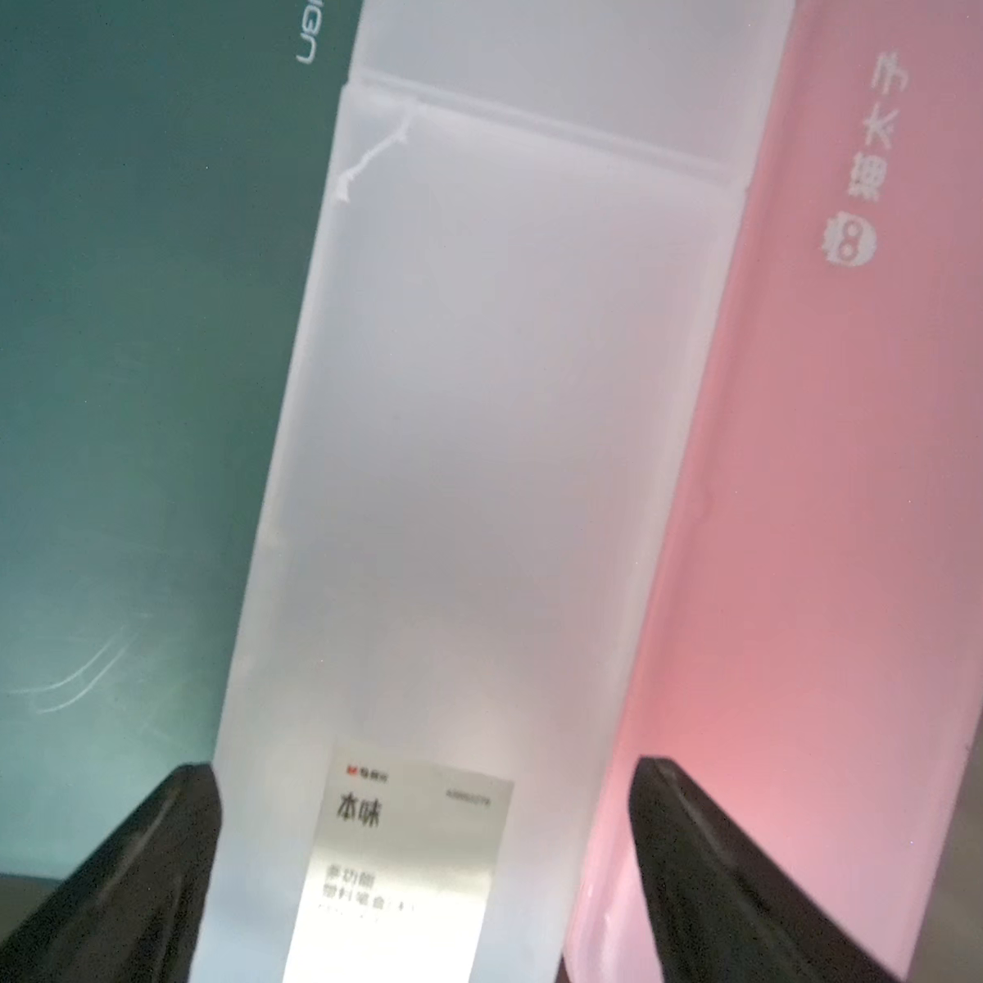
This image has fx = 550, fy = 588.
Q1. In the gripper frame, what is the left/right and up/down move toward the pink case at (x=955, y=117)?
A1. Right 10.3 cm / up 10.0 cm

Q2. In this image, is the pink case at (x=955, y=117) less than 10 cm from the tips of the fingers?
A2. No

